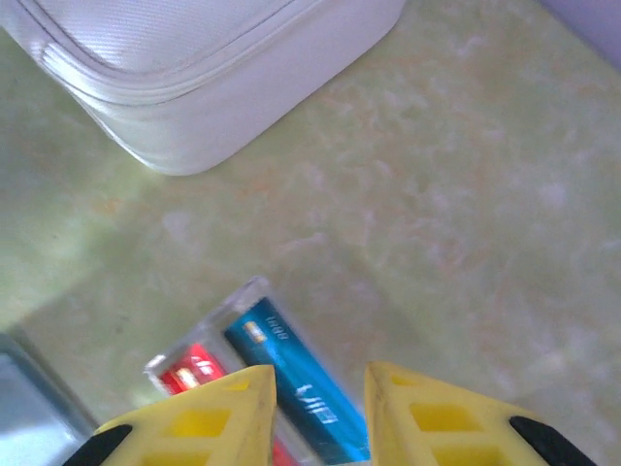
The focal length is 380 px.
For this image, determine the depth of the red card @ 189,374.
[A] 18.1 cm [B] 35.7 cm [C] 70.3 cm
[A] 18.1 cm
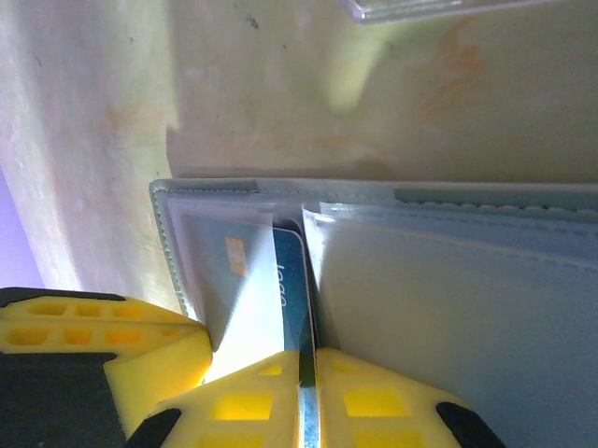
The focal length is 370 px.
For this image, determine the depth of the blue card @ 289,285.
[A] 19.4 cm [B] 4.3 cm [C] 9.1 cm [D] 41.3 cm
[C] 9.1 cm
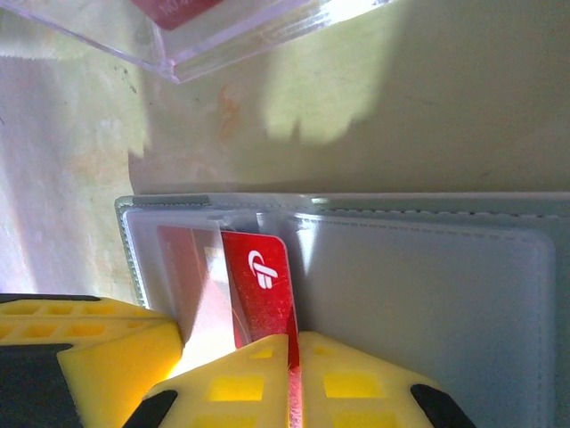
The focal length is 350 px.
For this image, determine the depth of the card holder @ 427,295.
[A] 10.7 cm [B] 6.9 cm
[B] 6.9 cm
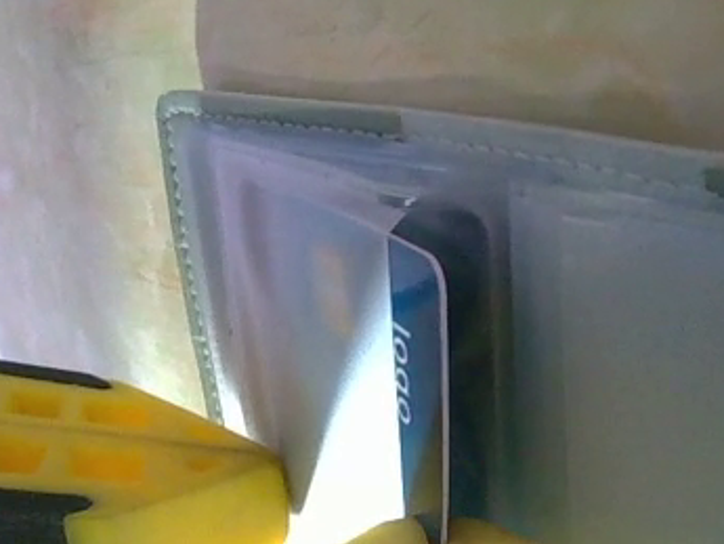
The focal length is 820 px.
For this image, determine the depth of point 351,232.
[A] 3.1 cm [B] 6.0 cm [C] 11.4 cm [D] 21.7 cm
[C] 11.4 cm
